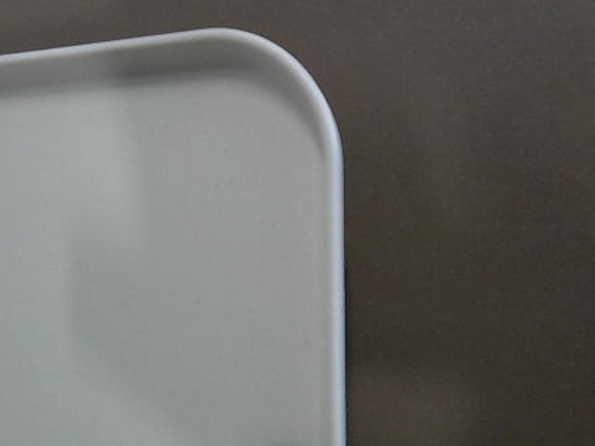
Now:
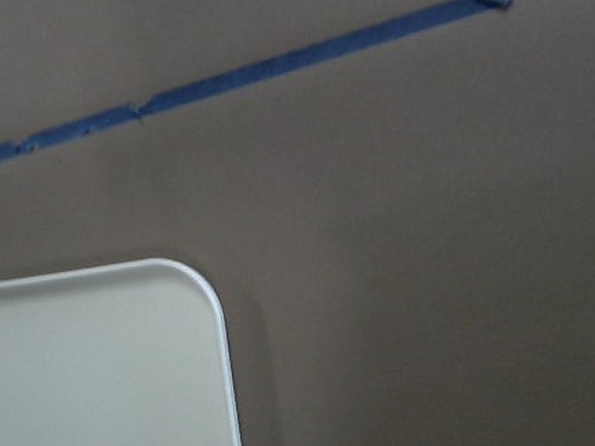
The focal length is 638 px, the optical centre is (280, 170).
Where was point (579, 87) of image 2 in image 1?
out of view
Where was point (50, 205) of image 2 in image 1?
out of view
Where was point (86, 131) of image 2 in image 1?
out of view
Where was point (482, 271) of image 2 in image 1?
out of view
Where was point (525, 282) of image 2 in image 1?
out of view
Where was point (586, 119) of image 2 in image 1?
out of view
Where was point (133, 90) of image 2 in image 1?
out of view
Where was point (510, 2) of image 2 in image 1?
out of view
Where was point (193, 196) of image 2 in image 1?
out of view
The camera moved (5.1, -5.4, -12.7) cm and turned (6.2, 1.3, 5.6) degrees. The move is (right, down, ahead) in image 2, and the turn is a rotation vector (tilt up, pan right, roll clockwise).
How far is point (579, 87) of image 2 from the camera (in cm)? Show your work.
In image 1: out of view, so can't triangulate
Depth ≈ 28.1 cm
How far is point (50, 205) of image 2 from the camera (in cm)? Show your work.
In image 1: out of view, so can't triangulate
Depth ≈ 35.8 cm
